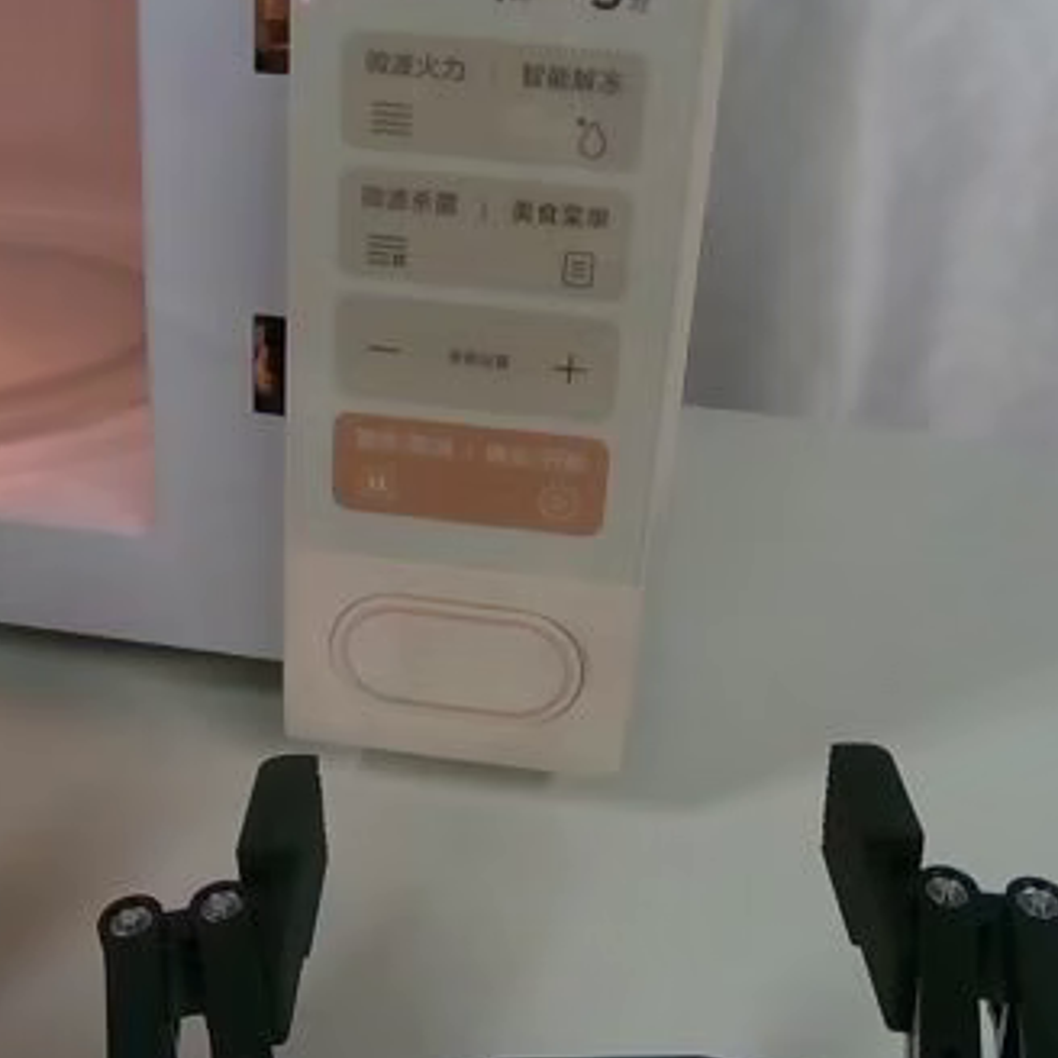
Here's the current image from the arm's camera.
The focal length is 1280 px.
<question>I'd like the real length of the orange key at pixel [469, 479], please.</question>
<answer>Best guess, 2.3 inches.</answer>
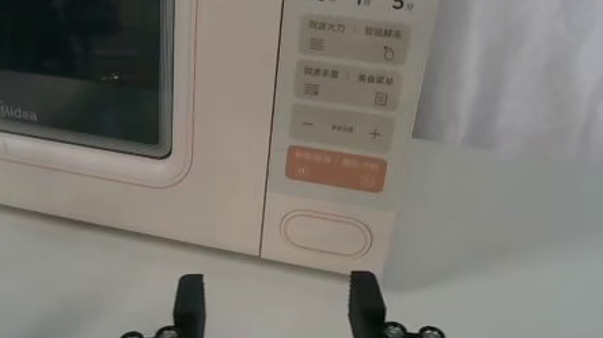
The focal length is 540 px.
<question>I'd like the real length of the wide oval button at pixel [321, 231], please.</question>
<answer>Best guess, 2.3 inches.</answer>
